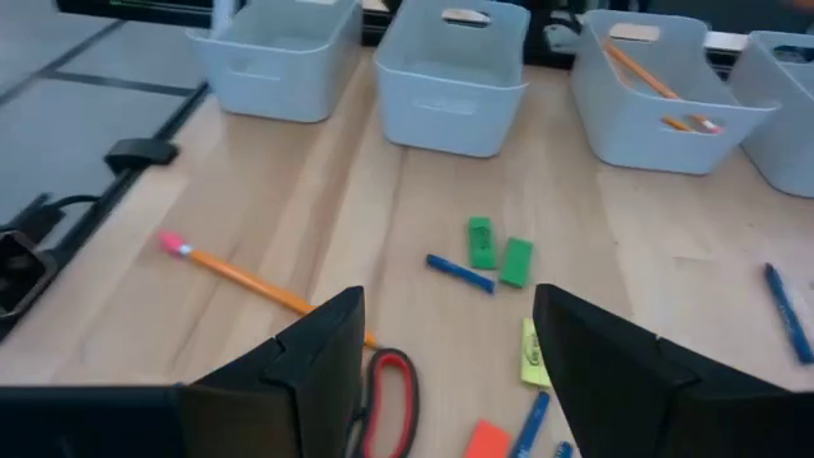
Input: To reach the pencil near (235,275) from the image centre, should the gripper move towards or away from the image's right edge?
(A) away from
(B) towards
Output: (A)
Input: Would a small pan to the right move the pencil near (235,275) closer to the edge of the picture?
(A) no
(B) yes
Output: (B)
